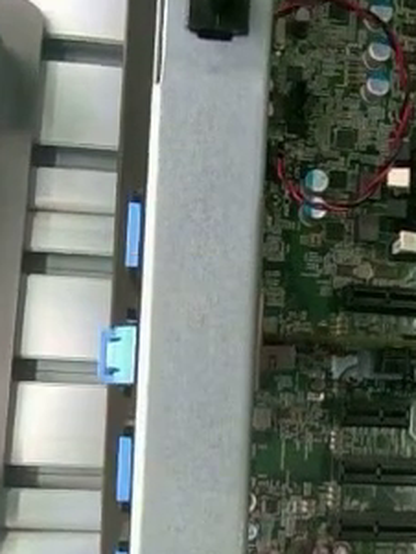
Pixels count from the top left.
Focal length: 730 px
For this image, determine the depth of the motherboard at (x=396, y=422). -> About 25cm.
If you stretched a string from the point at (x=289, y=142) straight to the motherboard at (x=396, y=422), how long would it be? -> About 11cm.
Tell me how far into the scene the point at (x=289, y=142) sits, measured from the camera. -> About 27cm.
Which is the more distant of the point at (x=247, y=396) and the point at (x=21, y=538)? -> The point at (x=21, y=538).
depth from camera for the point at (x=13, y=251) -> About 28cm.
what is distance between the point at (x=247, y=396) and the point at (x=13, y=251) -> About 19cm.
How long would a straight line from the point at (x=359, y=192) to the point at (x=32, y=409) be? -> About 14cm.
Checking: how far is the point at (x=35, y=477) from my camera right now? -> About 27cm.
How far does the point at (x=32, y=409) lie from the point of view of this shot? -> About 27cm.
